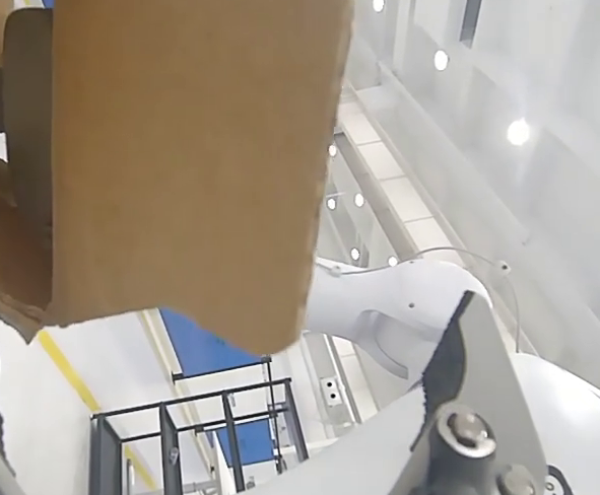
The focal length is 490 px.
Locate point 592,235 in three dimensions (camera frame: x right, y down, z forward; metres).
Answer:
(2.420, -0.091, 4.483)

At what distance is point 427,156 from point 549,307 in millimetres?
2048

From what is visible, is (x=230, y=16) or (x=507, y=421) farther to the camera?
(x=507, y=421)

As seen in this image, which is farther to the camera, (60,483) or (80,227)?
(60,483)

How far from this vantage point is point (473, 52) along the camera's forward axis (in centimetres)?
502.8

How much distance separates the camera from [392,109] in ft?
20.443

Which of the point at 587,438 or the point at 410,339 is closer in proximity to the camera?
the point at 587,438

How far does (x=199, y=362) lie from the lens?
175.63 inches

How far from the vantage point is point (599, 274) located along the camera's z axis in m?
4.521

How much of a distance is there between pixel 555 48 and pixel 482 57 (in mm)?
740

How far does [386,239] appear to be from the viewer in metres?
6.190

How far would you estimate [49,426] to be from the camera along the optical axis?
192.6 centimetres

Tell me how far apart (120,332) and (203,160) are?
12.235 feet

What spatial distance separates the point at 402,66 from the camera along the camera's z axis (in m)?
5.924

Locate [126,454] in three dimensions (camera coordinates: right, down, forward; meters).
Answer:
(-1.030, 1.254, 2.735)

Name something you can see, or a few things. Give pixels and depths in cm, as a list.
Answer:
- carton (196, 135): 5.8 cm

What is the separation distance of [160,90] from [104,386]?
3.120m

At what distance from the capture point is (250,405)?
3.884m
